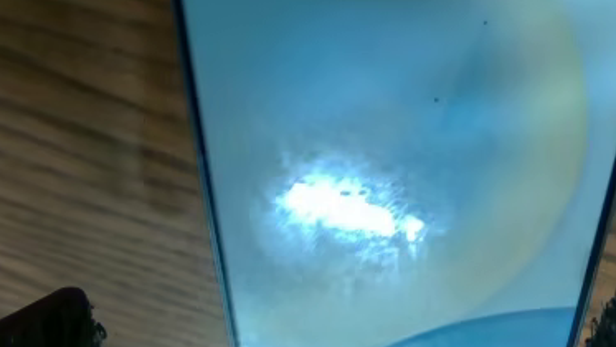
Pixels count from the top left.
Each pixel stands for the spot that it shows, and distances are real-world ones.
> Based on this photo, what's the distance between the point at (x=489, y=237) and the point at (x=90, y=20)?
82 mm.
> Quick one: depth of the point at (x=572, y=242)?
100 mm.
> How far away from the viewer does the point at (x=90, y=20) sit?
94 mm.
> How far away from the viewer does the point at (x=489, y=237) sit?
101 mm.
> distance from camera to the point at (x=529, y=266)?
103 mm.
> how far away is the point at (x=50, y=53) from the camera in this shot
98 mm.
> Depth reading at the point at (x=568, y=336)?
112 mm.
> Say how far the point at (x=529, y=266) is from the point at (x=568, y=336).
22 mm.
